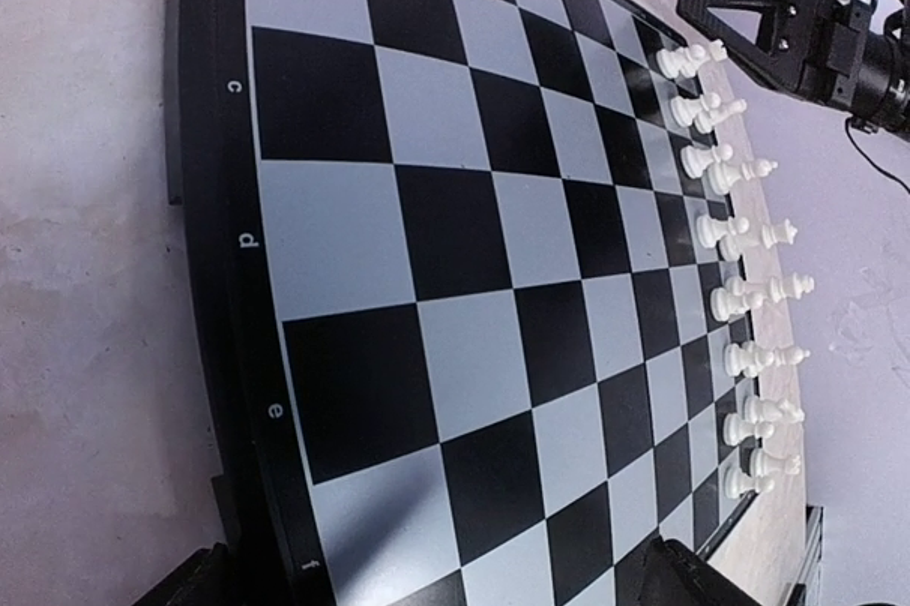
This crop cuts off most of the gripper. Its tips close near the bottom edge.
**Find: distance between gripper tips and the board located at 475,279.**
7.0 cm.

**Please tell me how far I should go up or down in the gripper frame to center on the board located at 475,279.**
Up 3.9 cm.

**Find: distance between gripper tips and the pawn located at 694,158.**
22.1 cm.

